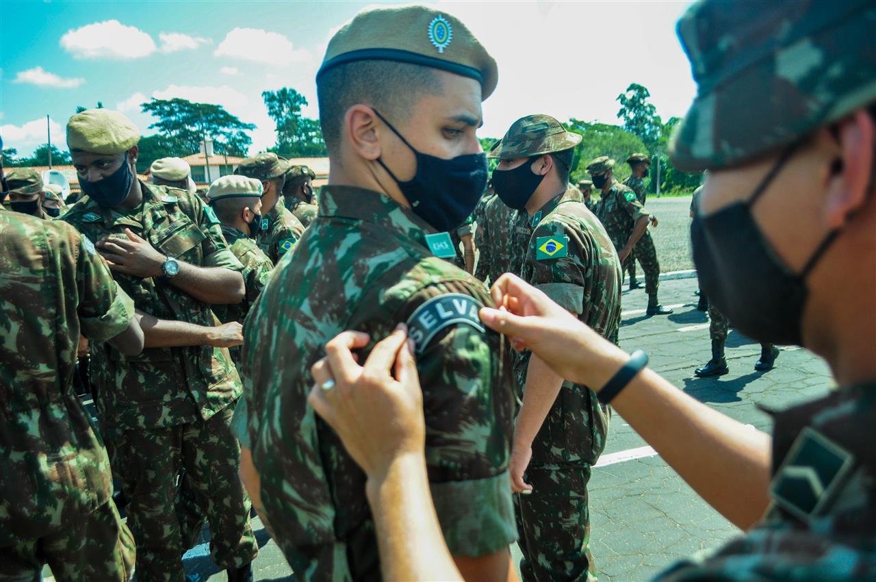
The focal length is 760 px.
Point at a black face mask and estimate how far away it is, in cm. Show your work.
Location: (751, 271)
Edge pixels: (723, 209), (785, 344)
Size in the image = sqrt((785 - 723)^2 + (344 - 209)^2) = 149 px
True size ≈ 13.7 cm
Distance from the camera = focal length * true size / size in the image = 760 * 13.7 / 149 = 69.9 cm
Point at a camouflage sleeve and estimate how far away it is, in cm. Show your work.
Location: (463, 415)
Edge pixels: (447, 284), (482, 554)
Size in the image = sqrt((482 - 447)^2 + (554 - 284)^2) = 272 px
True size ≈ 29.4 cm
Distance from the camera = focal length * true size / size in the image = 760 * 29.4 / 272 = 82.1 cm
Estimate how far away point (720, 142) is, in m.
0.672
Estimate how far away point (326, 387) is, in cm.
79.6
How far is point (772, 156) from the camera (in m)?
0.646
